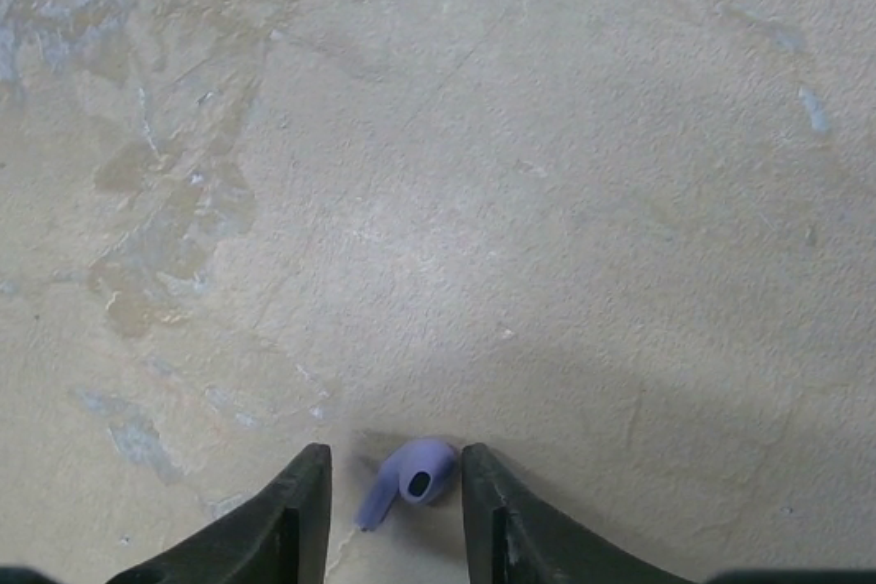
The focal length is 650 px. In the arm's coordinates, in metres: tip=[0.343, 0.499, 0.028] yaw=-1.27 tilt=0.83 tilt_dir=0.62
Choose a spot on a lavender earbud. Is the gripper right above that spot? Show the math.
Lavender earbud: at (418, 471)
Going straight down, the gripper lands at: (406, 453)
Error right in the picture ≈ 0.004 m
Error up in the picture ≈ -0.004 m
Picture right, in the arm's axes = (cos(yaw), sin(yaw)) = (cos(-1.27), sin(-1.27)) = (0.296, -0.955)
Picture up, in the arm's axes = (-sin(yaw), cos(yaw)) = (0.955, 0.296)
Move = error right × picture right + error up × picture up = 0.004 × (0.296, -0.955) + (-0.004) × (0.955, 0.296) = (-0.003, -0.005) m
Target = tip + move = (0.343, 0.499) + (-0.003, -0.005) = (0.340, 0.494) m
Length of the move = √((-0.003)² + (-0.005)²) = 0.006 m
Lined up (within 0.02 m)? 0.006 < 0.02, so yes
